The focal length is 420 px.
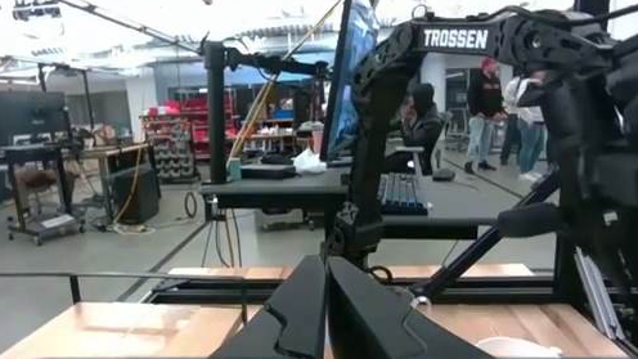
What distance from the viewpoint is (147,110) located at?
15.664 feet

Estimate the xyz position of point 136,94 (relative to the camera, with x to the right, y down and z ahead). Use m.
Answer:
(-2.122, -0.987, 4.733)

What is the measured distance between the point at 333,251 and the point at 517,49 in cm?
42.1

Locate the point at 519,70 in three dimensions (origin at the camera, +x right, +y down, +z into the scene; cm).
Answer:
(20.6, -11.2, 45.3)

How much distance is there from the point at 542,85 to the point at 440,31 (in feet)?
0.494

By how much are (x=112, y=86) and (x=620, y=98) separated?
16.824 ft

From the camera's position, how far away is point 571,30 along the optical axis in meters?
0.419

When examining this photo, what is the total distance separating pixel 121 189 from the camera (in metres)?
4.130

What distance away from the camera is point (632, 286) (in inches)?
15.73

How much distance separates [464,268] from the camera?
2.361 ft

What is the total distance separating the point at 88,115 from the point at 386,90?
4.866 m

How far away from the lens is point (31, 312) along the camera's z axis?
239.6cm

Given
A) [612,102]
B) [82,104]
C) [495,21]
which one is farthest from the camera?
[82,104]

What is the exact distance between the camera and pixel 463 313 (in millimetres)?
680

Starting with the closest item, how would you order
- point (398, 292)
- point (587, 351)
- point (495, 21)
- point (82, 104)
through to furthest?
point (495, 21)
point (587, 351)
point (398, 292)
point (82, 104)

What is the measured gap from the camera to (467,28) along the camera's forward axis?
1.645ft

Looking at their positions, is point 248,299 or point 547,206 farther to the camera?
point 248,299

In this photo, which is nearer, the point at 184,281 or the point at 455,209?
the point at 184,281

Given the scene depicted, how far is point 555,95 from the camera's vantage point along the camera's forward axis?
1.383 ft

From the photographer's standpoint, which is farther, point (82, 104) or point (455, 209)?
point (82, 104)

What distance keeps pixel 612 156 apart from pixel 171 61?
4.920 meters

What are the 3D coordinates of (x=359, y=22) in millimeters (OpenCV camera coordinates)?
(86, -342, 937)

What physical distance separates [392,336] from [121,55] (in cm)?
528.0
